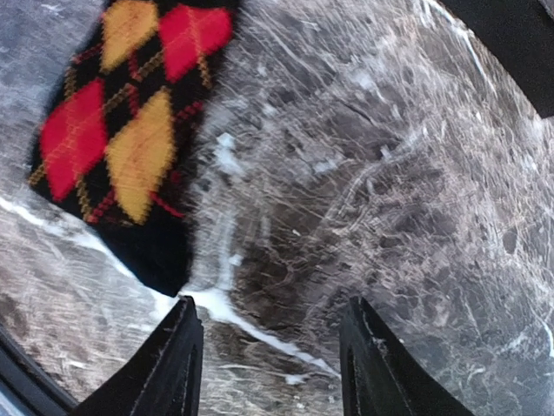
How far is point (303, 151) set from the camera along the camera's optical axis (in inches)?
5.36

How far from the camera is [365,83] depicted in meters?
0.139

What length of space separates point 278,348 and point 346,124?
114 mm

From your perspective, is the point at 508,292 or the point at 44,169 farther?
the point at 508,292

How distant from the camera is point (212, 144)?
13.3 centimetres

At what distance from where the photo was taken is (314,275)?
137mm

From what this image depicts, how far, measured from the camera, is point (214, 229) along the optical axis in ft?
0.436

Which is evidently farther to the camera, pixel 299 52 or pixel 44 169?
pixel 299 52

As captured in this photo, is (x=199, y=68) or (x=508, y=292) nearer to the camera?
(x=199, y=68)

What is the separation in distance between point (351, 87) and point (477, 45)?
106 millimetres

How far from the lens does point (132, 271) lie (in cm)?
12.2

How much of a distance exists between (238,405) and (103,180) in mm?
130

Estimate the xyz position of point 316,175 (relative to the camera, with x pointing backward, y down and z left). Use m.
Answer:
(-0.137, -0.015, -0.018)

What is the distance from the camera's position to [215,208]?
0.436 ft

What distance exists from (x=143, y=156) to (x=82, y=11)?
115 mm

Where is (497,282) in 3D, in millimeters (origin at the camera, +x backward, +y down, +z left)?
(-146, 46, -137)

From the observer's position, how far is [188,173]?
13.2cm

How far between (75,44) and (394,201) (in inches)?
7.69

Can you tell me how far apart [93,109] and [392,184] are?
0.146 m

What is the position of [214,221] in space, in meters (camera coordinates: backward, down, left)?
(-0.133, 0.006, 0.028)

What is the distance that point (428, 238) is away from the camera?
5.58 inches
